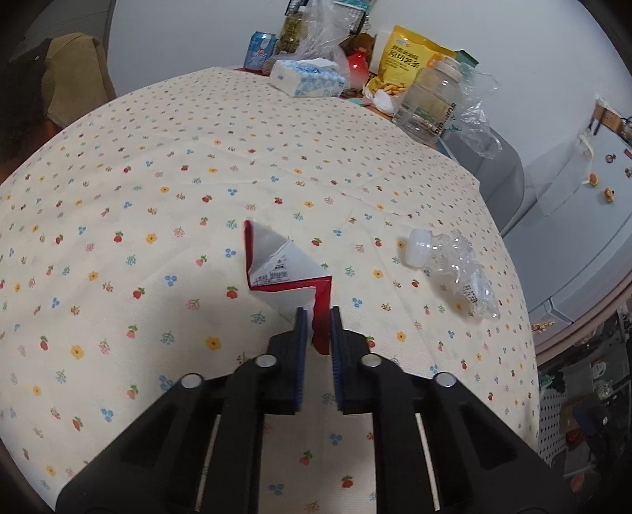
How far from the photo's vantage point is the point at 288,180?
0.694 feet

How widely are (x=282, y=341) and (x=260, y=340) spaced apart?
0.036 metres

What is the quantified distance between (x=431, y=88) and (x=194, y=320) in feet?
1.881

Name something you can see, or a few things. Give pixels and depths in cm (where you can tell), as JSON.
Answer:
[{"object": "flowered tablecloth", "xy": [158, 158], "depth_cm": 17.5}, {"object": "crushed clear plastic bottle", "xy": [454, 265]}, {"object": "tissue pack", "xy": [308, 79], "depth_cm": 36.4}]

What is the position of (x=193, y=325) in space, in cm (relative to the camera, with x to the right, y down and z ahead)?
(-6.4, 3.8, 11.1)

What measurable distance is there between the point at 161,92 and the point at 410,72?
2.136 feet

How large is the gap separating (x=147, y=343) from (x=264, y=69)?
61.5 cm

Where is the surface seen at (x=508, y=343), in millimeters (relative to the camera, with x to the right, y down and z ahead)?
(205, 96, 185)

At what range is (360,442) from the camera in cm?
10.0

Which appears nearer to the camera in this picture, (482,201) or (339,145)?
(339,145)

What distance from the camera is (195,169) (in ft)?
0.597

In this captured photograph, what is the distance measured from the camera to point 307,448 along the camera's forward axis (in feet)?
0.301

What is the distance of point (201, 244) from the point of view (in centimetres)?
14.2

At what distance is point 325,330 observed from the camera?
0.406 ft

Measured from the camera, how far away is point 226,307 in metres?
0.125

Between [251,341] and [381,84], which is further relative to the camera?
[381,84]

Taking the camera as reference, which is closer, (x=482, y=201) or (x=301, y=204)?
(x=301, y=204)

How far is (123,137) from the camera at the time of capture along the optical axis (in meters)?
0.179
